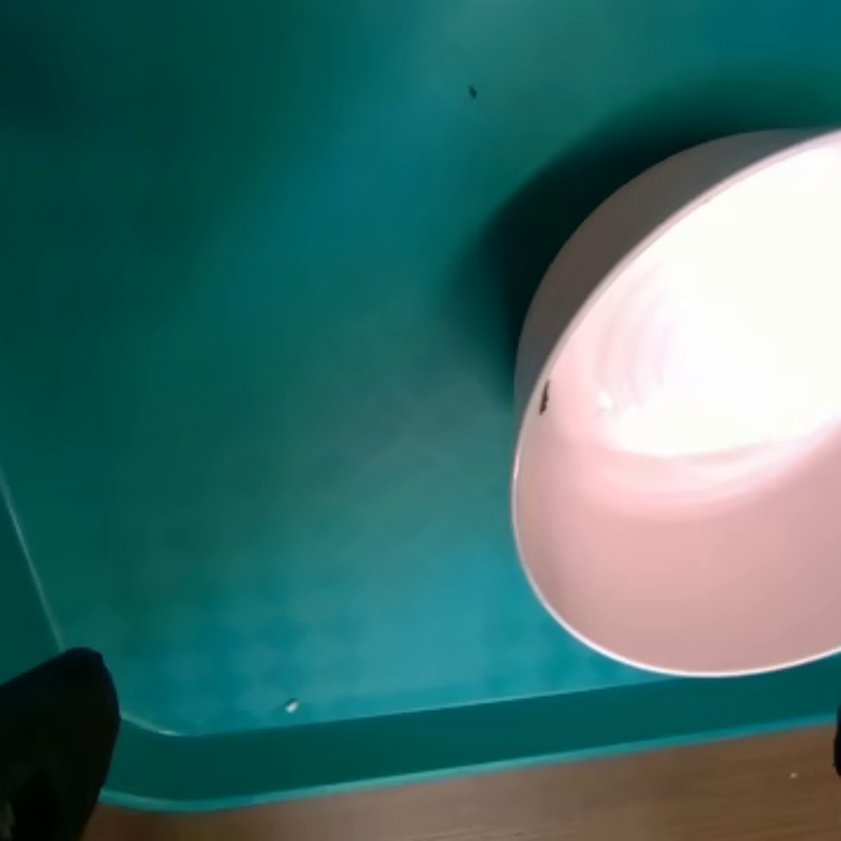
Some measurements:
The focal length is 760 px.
Query: What's the vertical misalignment between the gripper heading and the teal tray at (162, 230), seen in the wrist cam? No need to be exact. Don't use digits.
Result: Four centimetres up
Query: is the teal tray left of the jaws
Answer yes or no.
Result: Yes
Query: Distance of the teal tray from the lens? No need to be exact. Don't use digits.
Result: Fifteen centimetres
